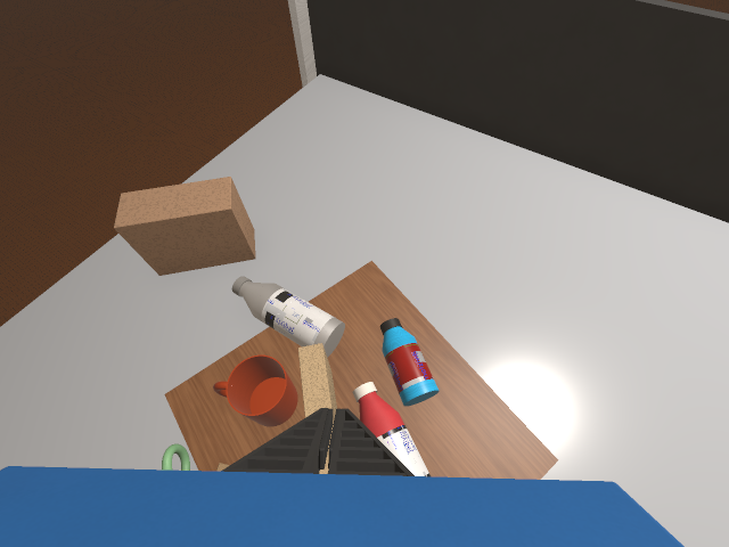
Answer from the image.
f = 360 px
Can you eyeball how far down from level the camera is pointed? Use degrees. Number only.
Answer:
58
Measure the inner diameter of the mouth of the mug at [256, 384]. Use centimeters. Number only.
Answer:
6.7
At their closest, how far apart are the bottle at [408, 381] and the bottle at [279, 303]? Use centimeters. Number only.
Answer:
5.1
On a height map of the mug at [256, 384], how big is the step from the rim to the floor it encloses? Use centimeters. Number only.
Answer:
8.4
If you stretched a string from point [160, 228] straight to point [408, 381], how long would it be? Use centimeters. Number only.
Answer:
40.7
